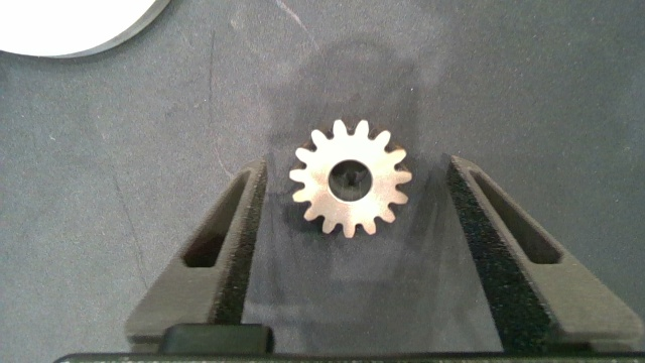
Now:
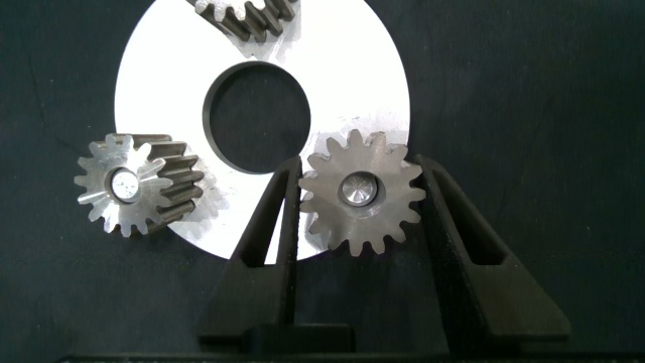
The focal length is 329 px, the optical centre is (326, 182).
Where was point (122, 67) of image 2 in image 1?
out of view
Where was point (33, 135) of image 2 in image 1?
out of view
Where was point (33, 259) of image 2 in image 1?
out of view
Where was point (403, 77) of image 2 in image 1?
out of view
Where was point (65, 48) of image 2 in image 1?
out of view
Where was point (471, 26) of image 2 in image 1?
out of view
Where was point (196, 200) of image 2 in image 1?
out of view
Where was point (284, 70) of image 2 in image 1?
out of view
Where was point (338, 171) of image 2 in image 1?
moved
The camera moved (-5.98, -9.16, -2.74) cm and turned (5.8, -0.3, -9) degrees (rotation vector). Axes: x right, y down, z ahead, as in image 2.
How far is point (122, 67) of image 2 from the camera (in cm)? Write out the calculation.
In image 1: out of view, so can't triangulate
Depth by eye: about 15.2 cm
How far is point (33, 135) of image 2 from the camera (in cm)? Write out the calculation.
In image 1: out of view, so can't triangulate
Depth by eye: about 17.0 cm
